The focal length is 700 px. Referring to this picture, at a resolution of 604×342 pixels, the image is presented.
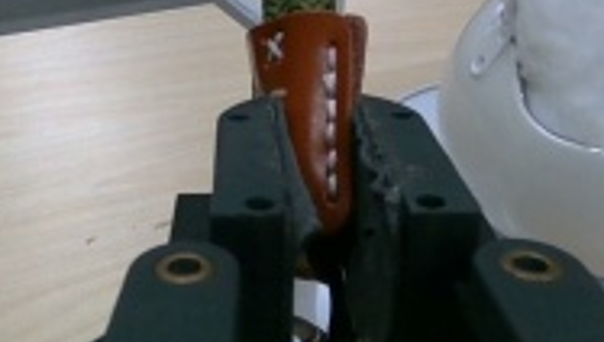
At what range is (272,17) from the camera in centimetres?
9.5

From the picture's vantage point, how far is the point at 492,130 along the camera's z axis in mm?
259

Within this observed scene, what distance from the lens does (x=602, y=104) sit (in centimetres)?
24.7

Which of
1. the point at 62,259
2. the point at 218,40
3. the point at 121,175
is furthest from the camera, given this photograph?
the point at 218,40

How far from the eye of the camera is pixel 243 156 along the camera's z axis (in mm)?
82

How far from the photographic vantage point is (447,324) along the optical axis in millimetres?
78

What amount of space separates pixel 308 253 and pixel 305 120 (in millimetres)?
17

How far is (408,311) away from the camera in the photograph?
7.8cm

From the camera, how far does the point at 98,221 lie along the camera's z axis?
32.4cm

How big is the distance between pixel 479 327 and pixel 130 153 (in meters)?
0.31

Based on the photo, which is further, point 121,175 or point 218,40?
point 218,40

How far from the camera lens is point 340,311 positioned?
0.303 ft

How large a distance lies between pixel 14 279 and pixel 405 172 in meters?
0.26

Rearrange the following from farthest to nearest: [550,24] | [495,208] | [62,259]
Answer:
[62,259]
[495,208]
[550,24]

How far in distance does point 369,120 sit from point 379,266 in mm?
20

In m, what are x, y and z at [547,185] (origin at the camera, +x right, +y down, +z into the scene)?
(0.085, 0.004, 0.250)

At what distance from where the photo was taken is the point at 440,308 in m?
0.08

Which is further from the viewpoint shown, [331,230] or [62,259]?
[62,259]

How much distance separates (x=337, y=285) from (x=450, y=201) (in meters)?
0.02

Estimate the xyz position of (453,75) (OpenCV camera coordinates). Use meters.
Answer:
(0.060, -0.038, 0.280)

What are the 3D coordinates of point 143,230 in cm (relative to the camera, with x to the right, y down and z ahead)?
(-7.3, 2.7, 32.2)

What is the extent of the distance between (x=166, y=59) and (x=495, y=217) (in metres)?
0.24

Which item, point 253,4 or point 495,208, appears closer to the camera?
point 253,4
